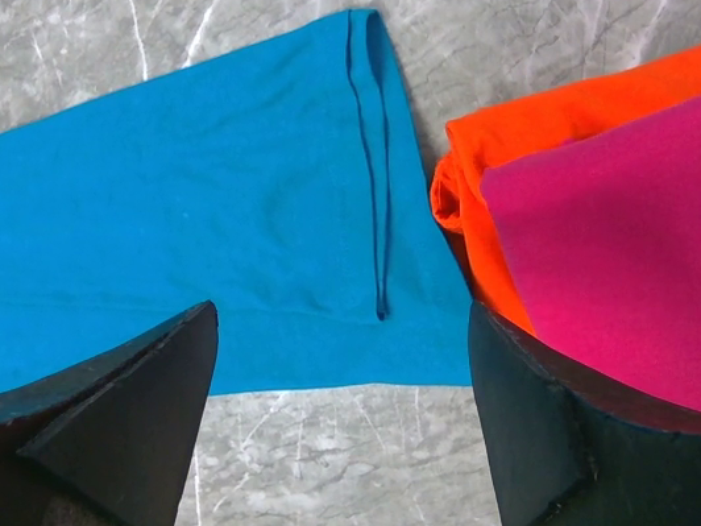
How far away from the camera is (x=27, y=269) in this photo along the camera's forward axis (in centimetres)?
34.9

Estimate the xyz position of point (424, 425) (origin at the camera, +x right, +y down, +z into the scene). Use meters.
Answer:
(0.041, 0.089, 0.287)

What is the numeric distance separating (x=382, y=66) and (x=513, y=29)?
6.1 centimetres

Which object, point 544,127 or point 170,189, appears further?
point 170,189

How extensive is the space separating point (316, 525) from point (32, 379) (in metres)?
0.23

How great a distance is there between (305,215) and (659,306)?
6.68 inches

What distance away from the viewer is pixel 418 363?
0.27 meters

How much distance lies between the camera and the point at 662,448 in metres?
0.05

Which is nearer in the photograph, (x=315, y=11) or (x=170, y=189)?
(x=315, y=11)

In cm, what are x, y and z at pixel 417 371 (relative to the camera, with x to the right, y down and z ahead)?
(3.5, 5.7, 27.6)

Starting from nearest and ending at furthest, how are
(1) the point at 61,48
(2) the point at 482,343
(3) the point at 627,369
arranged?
(2) the point at 482,343 < (3) the point at 627,369 < (1) the point at 61,48

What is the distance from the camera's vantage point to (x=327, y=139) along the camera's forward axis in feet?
0.86

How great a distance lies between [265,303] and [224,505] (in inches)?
6.03

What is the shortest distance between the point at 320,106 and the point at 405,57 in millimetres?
48

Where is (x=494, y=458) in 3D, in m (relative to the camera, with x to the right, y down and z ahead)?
(0.033, 0.045, 0.120)

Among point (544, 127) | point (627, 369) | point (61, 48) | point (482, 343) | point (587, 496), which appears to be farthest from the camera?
point (61, 48)

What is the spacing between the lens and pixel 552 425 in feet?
0.27

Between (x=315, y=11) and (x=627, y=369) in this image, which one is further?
(x=315, y=11)

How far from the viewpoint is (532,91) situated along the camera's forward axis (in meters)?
0.23

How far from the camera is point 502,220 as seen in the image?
175 mm

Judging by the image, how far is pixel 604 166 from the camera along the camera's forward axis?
16.3 centimetres

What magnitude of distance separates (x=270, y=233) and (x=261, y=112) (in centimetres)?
6.4

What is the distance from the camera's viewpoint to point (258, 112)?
271 mm
